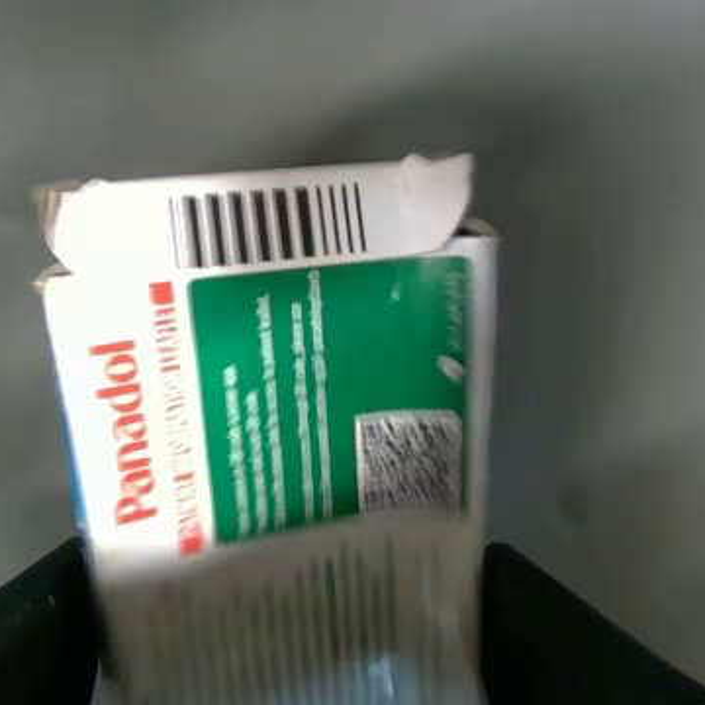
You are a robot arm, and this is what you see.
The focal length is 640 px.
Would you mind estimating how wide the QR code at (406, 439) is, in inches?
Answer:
0.5
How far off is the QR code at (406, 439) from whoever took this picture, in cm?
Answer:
7.3
